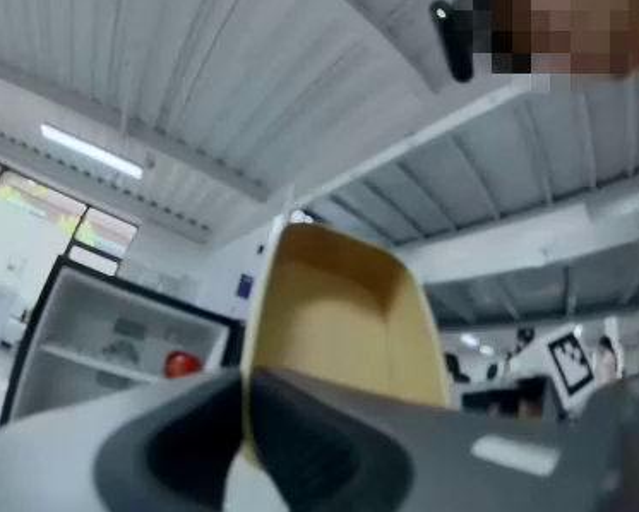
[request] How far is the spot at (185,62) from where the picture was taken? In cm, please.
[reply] 141.5
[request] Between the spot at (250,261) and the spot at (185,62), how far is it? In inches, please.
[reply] 141.5
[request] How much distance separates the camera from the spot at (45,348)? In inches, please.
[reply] 11.4
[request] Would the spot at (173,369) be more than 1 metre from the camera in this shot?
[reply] no
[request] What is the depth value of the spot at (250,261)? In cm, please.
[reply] 464.4
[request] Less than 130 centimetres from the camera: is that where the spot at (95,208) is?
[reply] no
